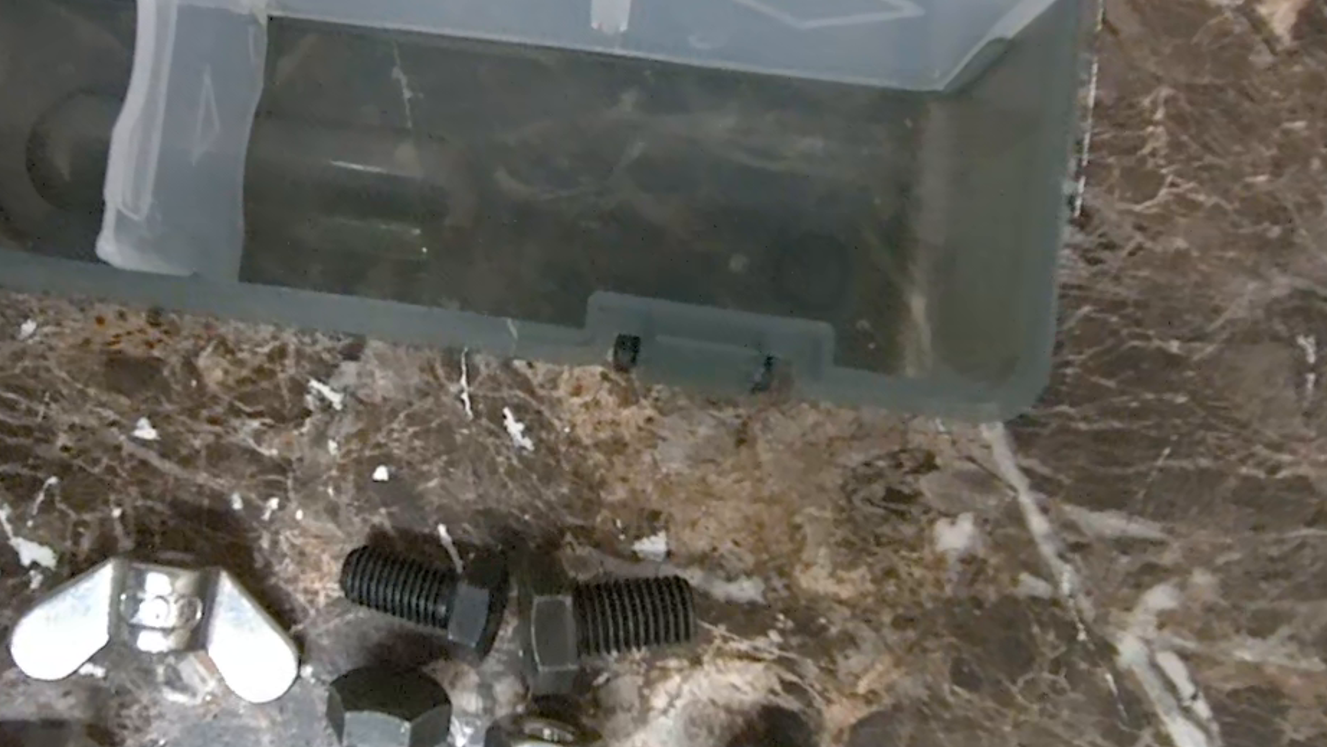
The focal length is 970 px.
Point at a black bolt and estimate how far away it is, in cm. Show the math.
Location: (392, 585)
Edge pixels: (354, 549), (504, 613)
Apparent span = √((504 − 354)² + (613 − 549)²) = 163 px
Real span ≈ 3.4 cm
Depth = focal length × real span ÷ apparent span = 970 × 3.4 ÷ 163 = 20.2 cm
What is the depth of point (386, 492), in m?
0.21
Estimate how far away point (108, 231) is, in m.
0.15
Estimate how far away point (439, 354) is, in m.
0.21
